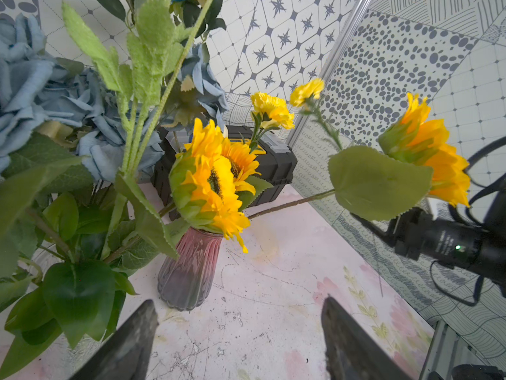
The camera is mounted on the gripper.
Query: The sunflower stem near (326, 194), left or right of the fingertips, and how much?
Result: 8.8 centimeters right
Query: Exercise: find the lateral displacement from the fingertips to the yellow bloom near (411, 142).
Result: 13.0 centimeters right
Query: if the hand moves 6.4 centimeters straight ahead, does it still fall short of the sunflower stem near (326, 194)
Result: yes
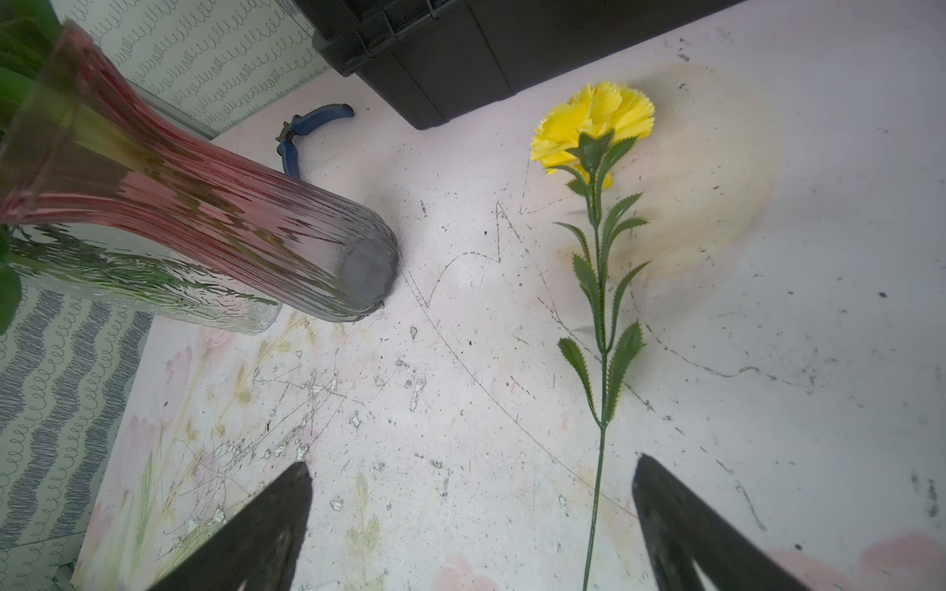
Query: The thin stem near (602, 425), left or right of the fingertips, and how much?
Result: 6.8 centimeters right
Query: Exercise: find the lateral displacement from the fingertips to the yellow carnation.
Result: 7.7 centimeters right
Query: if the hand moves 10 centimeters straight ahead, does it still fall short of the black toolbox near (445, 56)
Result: yes
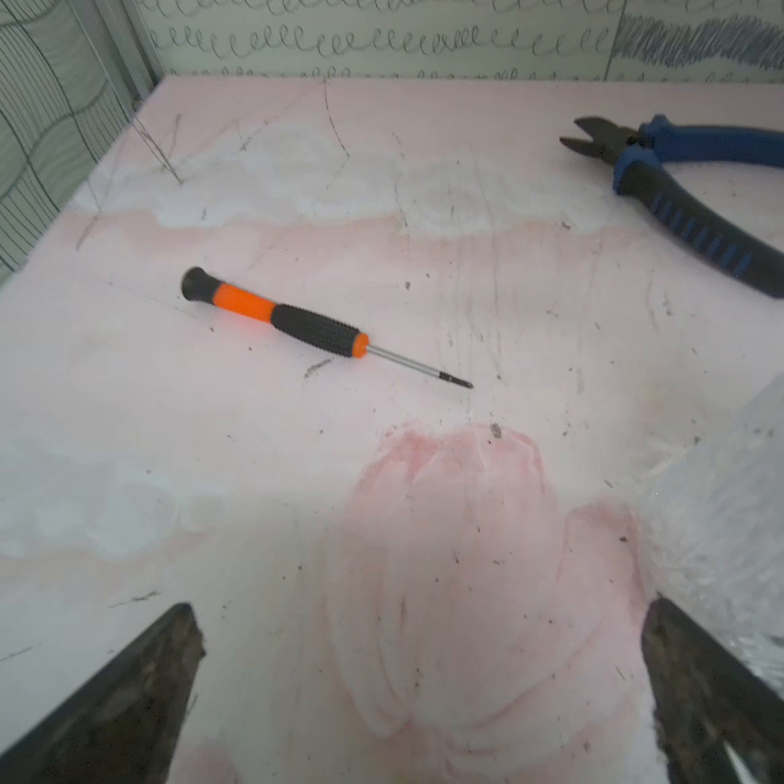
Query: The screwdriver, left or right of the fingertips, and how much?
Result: 4.5 centimeters left
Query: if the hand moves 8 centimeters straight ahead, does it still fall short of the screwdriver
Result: yes
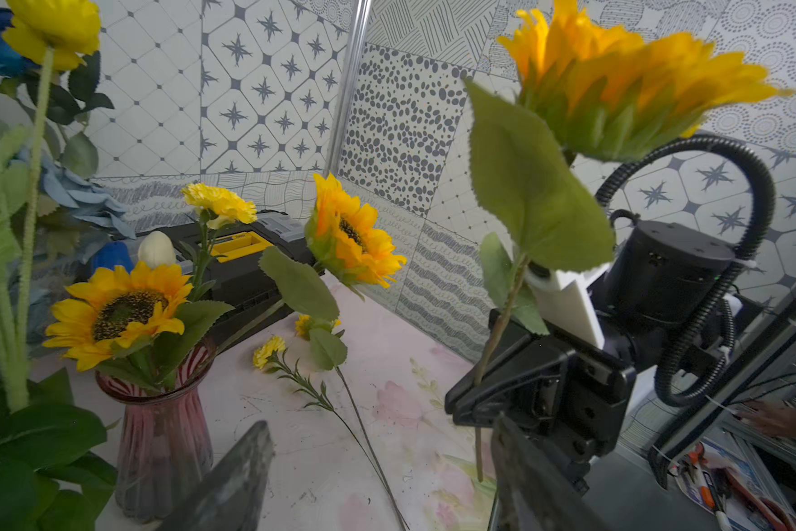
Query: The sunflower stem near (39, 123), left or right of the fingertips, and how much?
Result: 21.1 centimeters left
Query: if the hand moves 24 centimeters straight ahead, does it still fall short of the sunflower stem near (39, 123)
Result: no
